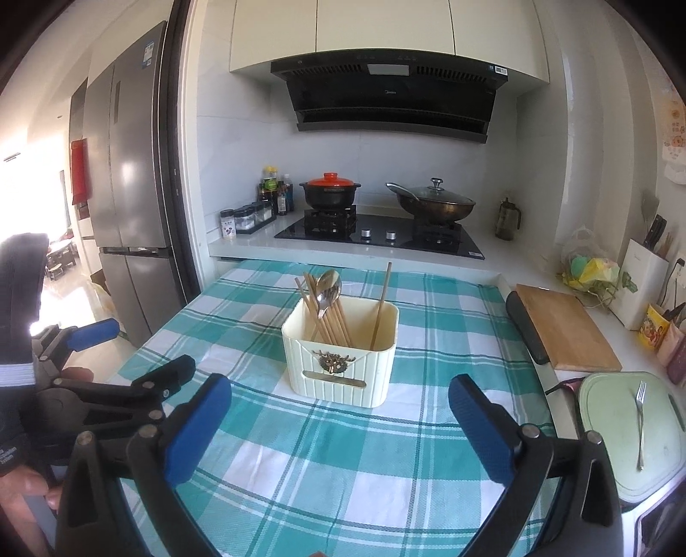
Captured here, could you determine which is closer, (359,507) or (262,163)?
(359,507)

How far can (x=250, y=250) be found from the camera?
0.876 metres

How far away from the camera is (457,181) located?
1.088 meters

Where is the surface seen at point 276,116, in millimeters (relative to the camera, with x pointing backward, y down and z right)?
(-1119, -946, -328)

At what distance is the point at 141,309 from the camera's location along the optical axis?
117.8 cm

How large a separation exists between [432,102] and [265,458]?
124.7 centimetres

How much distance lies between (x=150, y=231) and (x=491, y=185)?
61.57 inches

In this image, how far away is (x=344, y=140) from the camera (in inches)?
44.32

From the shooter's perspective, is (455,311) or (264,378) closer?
(264,378)

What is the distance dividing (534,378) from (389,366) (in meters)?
0.334

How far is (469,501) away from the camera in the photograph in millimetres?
233

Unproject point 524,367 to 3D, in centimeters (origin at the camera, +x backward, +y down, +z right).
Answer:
(-43.5, 14.7, 38.5)

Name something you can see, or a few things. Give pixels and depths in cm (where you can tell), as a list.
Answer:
- teal checked tablecloth [266,300]: 66.7 cm
- fridge [129,193]: 81.9 cm
- wok [433,204]: 81.8 cm
- metal fork [640,422]
- cream utensil holder [341,362]: 34.7 cm
- pale green board [609,437]

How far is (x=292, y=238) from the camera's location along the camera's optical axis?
92.3cm

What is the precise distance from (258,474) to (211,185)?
95.1cm

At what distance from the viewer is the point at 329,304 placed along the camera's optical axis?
434 mm

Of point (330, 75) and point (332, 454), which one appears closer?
point (332, 454)

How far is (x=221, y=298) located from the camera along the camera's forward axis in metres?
0.671
